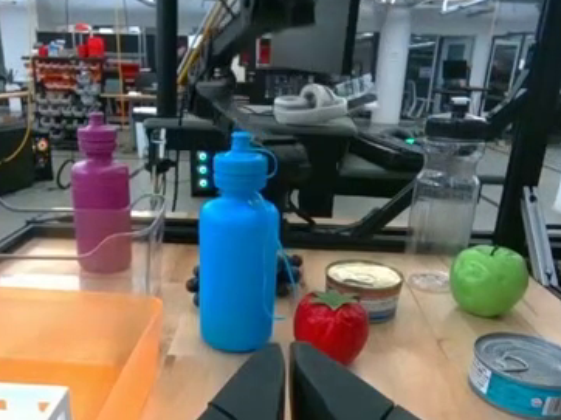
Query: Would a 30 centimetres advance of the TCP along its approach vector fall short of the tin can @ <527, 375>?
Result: no
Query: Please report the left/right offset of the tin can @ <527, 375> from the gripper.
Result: right 21.4 centimetres
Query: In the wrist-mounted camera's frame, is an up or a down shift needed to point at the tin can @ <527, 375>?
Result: down
